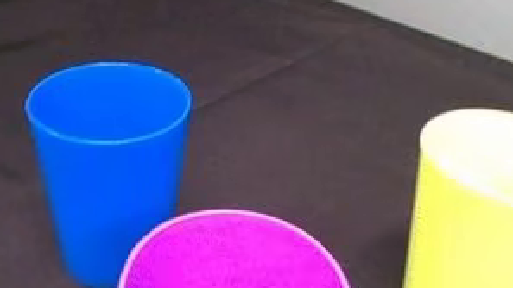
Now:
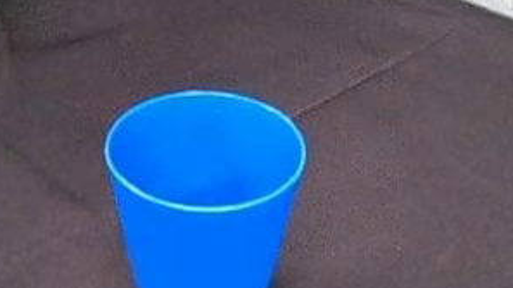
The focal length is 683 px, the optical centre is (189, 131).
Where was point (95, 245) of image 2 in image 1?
[25, 208]
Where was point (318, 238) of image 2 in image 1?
[220, 197]
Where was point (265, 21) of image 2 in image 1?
[182, 28]
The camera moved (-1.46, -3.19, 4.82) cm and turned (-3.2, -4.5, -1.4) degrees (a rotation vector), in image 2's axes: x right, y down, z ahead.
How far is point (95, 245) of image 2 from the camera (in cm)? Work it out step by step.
In image 1: (25, 208)
Lens distortion: small
Without the rotation = (25, 208) rotated by (3.2, 4.5, 1.4) degrees = (80, 165)
Shift in y = 165 − 245 = -80 px
Pixels from centre = 165 − 131 = 34 px
Depth = (focal length × move down − pixels from centre × move ahead) / shift = (683 × (-3.19) − 34 × 4.82) / (-80) = (-2178.77 − 163.88) / (-80) = -2342.65 / (-80) = 29.3 cm
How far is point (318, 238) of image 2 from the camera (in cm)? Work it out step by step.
In image 1: (220, 197)
Lens distortion: small
Without the rotation = (220, 197) rotated by (3.2, 4.5, 1.4) degrees = (273, 160)
Shift in y = 160 − 238 = -78 px
Pixels from centre = 160 − 131 = 29 px
Depth = (focal length × move down − pixels from centre × move ahead) / shift = (683 × (-3.19) − 29 × 4.82) / (-78) = (-2178.77 − 139.78) / (-78) = -2318.55 / (-78) = 29.7 cm
